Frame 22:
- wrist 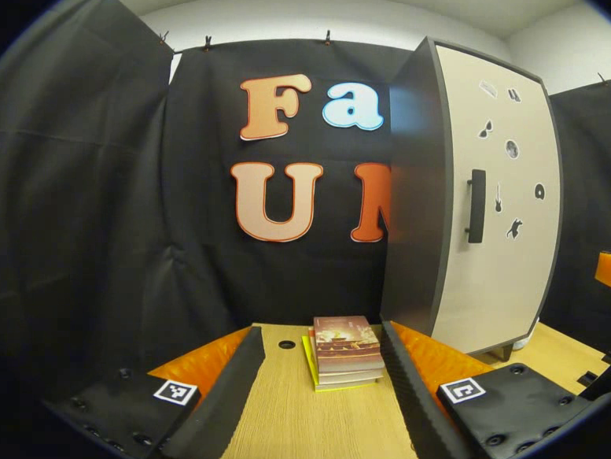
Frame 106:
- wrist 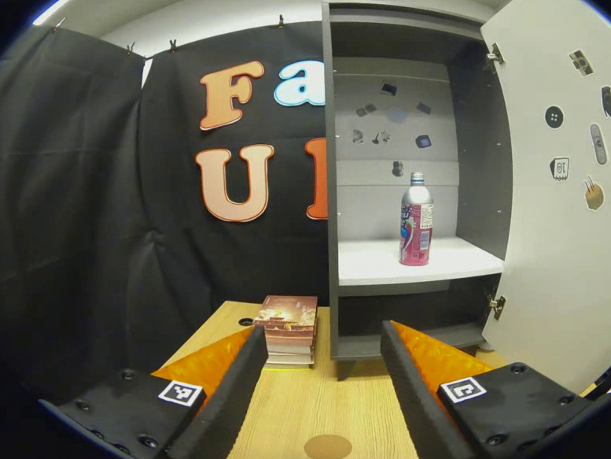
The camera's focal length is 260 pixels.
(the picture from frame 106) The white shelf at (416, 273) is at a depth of 425 millimetres.
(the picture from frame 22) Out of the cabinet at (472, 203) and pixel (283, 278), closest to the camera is the cabinet at (472, 203).
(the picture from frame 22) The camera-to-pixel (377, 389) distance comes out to 533 millimetres.
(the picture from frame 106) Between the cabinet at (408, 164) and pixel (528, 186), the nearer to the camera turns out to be pixel (528, 186).
